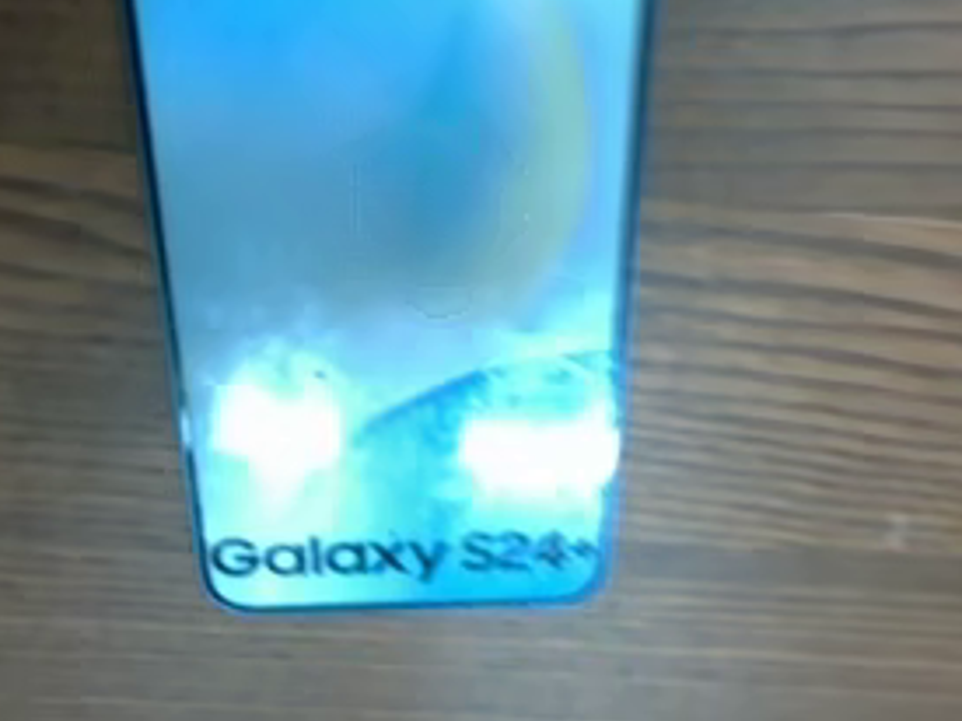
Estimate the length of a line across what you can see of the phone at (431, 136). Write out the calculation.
Physical span ≈ 7.3 cm
Opposite edges: (141, 136), (638, 136)
Apparent span = 638 - 141 = 497 px
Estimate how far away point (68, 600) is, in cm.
21.7
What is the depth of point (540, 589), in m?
0.213
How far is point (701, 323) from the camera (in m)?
0.200
